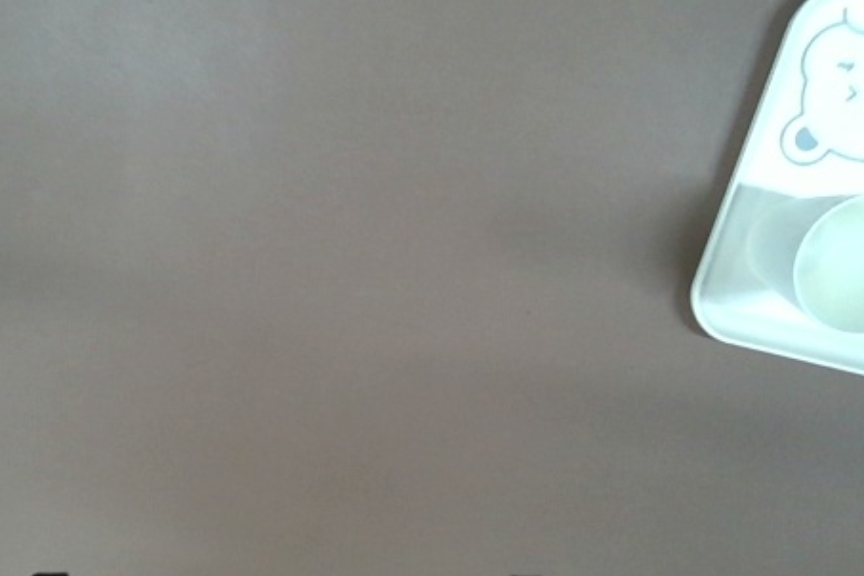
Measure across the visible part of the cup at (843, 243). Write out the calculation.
True size ≈ 7.3 cm
Edges: (843, 197), (843, 330)
Apparent size = 330 - 197 = 133 px
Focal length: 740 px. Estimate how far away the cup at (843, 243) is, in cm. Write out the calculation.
Depth = focal length × true size / apparent size = 740 × 7.3 / 133 = 40.6 cm
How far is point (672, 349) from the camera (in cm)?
49.1
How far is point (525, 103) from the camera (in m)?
0.46
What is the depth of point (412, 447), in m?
0.52
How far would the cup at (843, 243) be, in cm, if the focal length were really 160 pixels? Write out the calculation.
Depth = focal length × true size / apparent size = 160 × 7.3 / 133 = 8.8 cm
